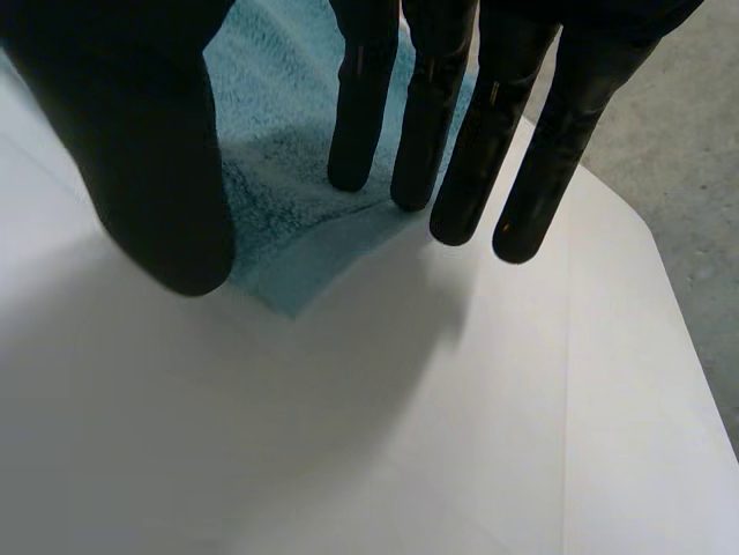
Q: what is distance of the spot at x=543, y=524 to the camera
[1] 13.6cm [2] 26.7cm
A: 1
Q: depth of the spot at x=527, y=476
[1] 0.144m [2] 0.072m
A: 1
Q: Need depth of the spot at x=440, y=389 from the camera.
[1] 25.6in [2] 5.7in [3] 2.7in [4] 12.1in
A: 2
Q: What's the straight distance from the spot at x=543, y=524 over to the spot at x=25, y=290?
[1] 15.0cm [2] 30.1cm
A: 1
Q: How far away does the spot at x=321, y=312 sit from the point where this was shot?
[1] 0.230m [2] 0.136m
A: 2
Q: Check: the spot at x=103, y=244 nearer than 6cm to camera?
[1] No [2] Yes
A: 1
